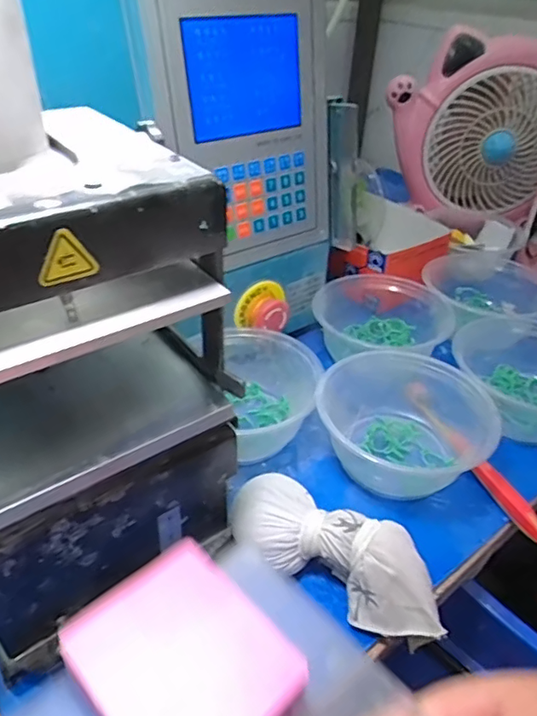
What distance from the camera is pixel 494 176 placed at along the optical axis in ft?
2.35

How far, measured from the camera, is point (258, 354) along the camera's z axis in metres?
0.50

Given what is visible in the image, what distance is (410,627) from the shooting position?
324 mm

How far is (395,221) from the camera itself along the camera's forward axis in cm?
68.9

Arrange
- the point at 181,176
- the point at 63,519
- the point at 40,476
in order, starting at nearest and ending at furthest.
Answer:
the point at 181,176 → the point at 40,476 → the point at 63,519

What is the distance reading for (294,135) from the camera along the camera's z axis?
1.509ft

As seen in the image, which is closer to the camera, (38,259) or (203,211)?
(38,259)

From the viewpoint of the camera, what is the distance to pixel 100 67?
1.066 ft

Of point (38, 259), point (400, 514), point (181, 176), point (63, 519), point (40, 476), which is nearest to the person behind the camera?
point (38, 259)

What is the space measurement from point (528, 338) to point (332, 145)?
0.26m

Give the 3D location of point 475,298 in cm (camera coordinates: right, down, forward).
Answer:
(24.2, -6.9, 62.7)

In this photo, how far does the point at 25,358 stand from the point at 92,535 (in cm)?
12.3

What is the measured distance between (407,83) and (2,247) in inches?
25.04

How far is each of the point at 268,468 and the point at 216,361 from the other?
17.9cm

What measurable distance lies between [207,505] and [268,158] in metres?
0.29

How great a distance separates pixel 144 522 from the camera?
30.9 centimetres

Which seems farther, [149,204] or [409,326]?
[409,326]

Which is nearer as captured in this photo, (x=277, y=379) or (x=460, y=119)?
(x=277, y=379)

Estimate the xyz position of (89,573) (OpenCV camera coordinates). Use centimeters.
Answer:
(-10.3, 12.3, 30.7)

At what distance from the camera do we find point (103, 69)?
32.6 cm

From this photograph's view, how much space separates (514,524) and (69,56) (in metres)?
0.43

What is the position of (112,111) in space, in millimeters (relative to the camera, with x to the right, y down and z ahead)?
(-99, -157, 341)

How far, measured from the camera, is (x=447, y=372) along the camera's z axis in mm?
450
